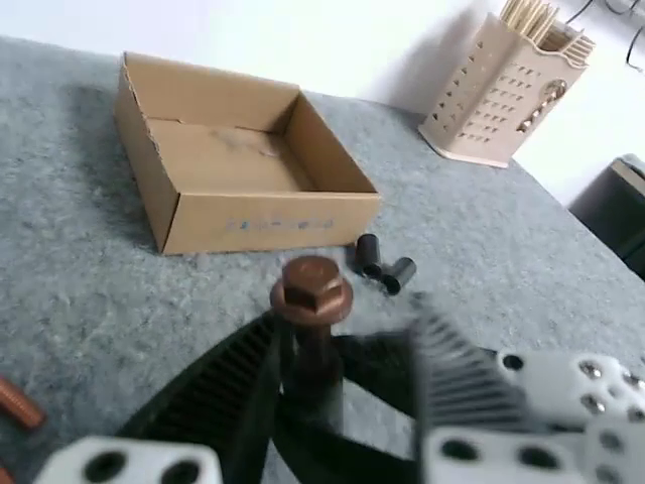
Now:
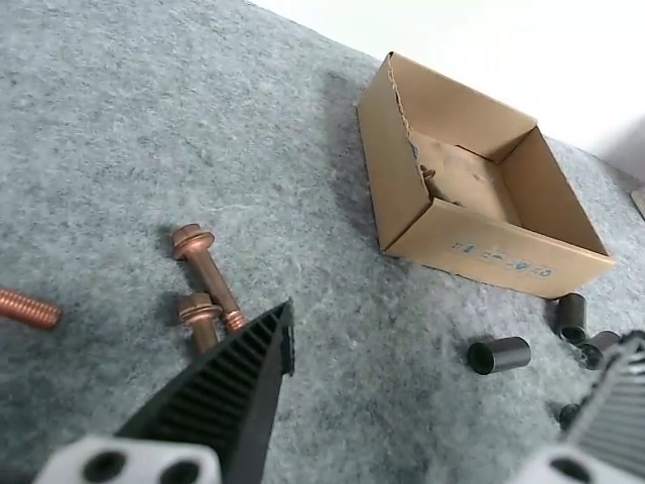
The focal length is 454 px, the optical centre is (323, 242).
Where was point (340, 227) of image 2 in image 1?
[114, 244]
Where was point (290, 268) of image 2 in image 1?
[57, 304]
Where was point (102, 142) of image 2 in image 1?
out of view
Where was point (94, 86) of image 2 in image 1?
out of view
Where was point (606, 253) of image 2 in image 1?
[374, 192]
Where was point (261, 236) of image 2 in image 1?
[16, 282]
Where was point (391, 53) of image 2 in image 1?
[125, 53]
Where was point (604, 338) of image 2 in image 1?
[397, 265]
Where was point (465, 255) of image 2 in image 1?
[244, 232]
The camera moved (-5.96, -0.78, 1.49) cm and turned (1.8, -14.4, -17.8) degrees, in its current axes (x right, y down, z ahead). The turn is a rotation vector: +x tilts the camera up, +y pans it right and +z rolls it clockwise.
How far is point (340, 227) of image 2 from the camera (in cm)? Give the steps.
Same point in image 1: (114, 244)
Lens distortion: small
Corrected for the turn = (114, 244) rotated by (-1.8, 14.4, 17.8) degrees = (245, 215)
Disparity in x = 245 - 340 = -95 px
Pixels from centre = 245 - 323 = -78 px
Depth = (focal length * move right - pixels from centre * move ahead) / disparity = (454 * (-5.96) - (-78) * 1.49) / (-95) = (-2705.84 - (-116.22)) / (-95) = -2589.62 / (-95) = 27.3 cm
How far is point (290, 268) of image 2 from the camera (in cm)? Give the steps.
Same point in image 1: (57, 304)
Lens distortion: small
Corrected for the turn = (57, 304) rotated by (-1.8, 14.4, 17.8) degrees = (184, 252)
Disparity in x = 184 - 290 = -106 px
Pixels from centre = 184 - 323 = -139 px
Depth = (focal length * move right - pixels from centre * move ahead) / disparity = (454 * (-5.96) - (-139) * 1.49) / (-106) = (-2705.84 - (-207.11)) / (-106) = -2498.73 / (-106) = 23.6 cm
